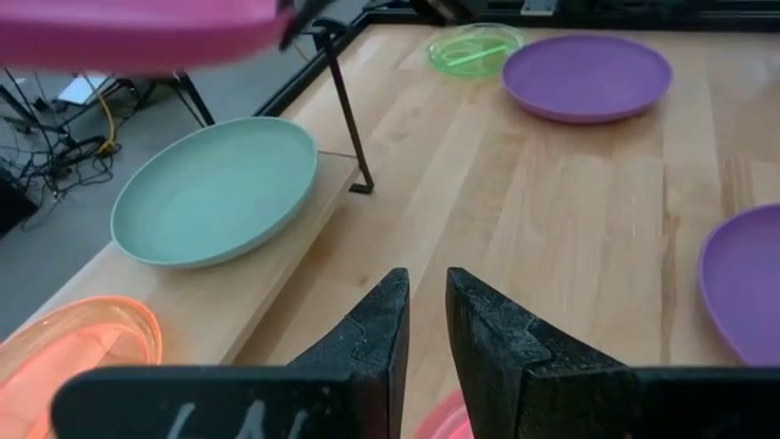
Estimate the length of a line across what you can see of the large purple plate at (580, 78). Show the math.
True size ≈ 19.7 cm
Edges: (503, 79), (670, 79)
Apparent size = 670 - 503 = 167 px
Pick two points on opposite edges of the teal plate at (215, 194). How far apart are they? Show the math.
True size ≈ 18.9 cm
Edges: (118, 243), (314, 145)
Apparent size = sqrt((314 - 118)^2 + (243 - 145)^2) = 219 px
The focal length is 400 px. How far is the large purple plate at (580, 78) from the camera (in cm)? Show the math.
Depth = focal length * true size / apparent size = 400 * 19.7 / 167 = 47.2 cm
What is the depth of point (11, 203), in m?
1.986
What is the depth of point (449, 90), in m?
0.552
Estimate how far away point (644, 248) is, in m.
0.336
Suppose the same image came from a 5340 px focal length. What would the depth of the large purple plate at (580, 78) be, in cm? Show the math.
Depth = focal length * true size / apparent size = 5340 * 19.7 / 167 = 629.9 cm
